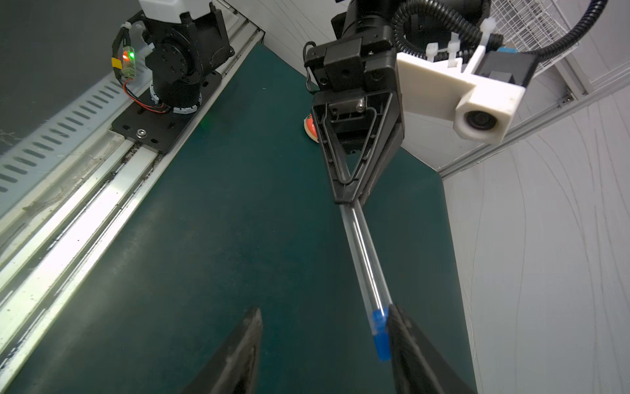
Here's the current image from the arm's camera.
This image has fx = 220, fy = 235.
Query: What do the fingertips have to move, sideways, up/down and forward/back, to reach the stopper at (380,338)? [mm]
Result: right: 29mm; down: 26mm; forward: 8mm
